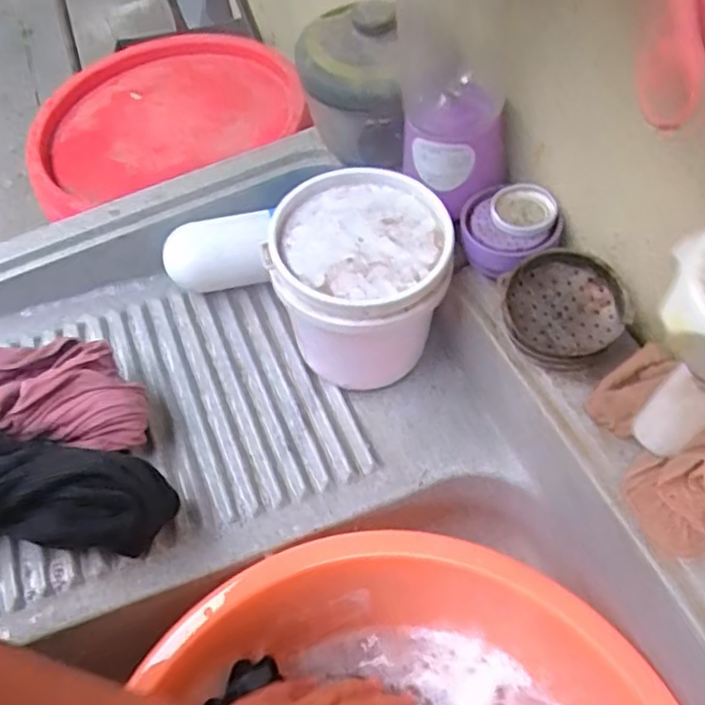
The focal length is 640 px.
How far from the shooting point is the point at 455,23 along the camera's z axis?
0.428m

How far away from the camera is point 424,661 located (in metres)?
0.478

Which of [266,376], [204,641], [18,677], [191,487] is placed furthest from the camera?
[266,376]

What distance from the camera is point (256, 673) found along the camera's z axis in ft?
1.437

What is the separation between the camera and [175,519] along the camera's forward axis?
442 millimetres

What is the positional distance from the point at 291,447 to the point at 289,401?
42 mm

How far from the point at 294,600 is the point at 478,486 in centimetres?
15.7

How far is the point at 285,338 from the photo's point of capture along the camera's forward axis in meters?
0.544

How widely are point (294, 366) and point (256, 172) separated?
0.174m

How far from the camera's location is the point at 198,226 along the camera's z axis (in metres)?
0.543

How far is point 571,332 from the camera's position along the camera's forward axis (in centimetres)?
41.5

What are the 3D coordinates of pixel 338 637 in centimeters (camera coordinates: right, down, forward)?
(-1.1, 21.9, 49.5)

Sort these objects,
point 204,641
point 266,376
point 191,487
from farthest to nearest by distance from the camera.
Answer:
point 266,376 > point 191,487 > point 204,641

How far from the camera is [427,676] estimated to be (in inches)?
18.61

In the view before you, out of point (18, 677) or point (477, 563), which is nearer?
point (18, 677)

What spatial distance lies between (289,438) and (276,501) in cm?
5.2

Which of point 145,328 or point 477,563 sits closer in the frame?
point 477,563

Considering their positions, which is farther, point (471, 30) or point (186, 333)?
point (186, 333)

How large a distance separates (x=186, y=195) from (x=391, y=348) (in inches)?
8.89

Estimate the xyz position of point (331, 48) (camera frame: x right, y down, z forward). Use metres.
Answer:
(-0.016, -0.227, 0.480)

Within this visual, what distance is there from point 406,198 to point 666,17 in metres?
0.251

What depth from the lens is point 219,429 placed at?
0.491 meters

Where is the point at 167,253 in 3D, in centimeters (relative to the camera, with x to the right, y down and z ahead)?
(-15.4, -8.2, 53.6)
